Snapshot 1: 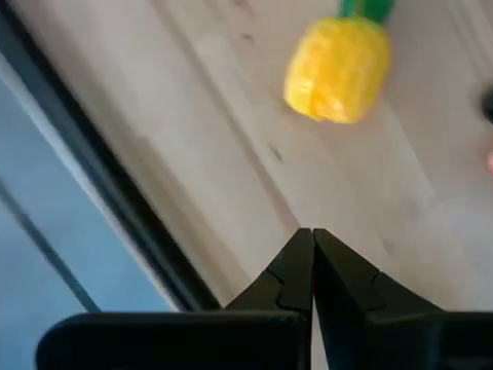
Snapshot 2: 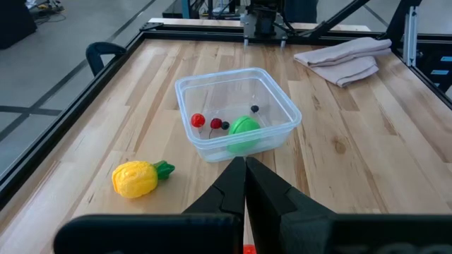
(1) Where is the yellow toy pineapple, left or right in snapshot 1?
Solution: right
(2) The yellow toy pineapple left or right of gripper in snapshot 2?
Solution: left
